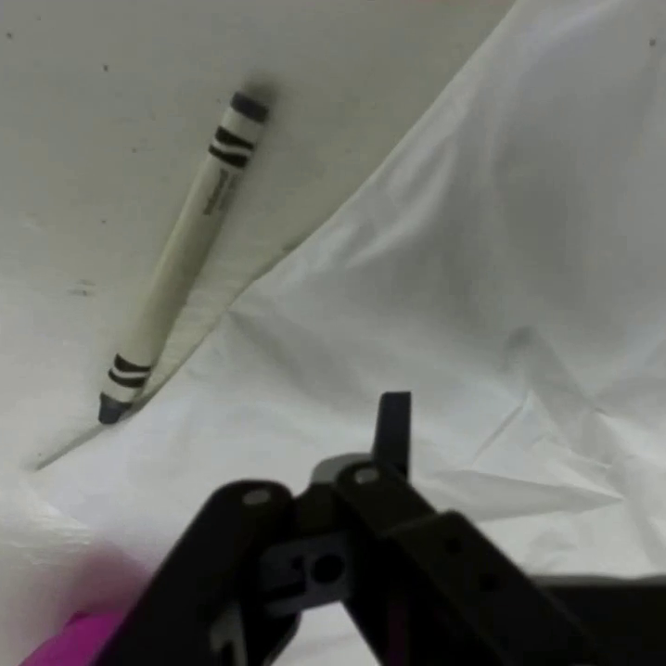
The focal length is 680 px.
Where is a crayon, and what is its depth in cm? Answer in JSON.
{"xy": [182, 254], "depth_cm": 16.4}
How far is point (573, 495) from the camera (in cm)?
19.7
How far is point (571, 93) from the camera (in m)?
0.161
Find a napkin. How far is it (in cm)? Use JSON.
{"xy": [568, 239], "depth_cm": 17.3}
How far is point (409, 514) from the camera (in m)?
0.107
